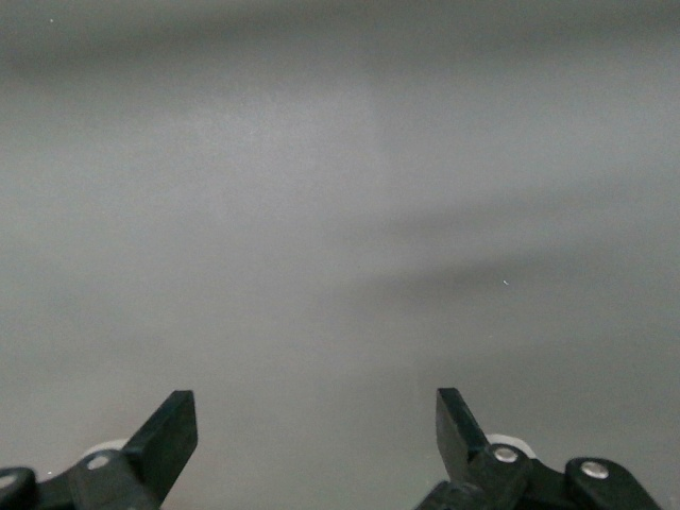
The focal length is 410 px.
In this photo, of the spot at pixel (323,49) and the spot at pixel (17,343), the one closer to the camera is the spot at pixel (323,49).
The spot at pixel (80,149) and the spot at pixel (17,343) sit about 28.9 centimetres from each other.
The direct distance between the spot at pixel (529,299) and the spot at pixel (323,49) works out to 40.2 centimetres.
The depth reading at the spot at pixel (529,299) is 53.7 centimetres.
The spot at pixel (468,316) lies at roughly 54.4 centimetres from the camera.
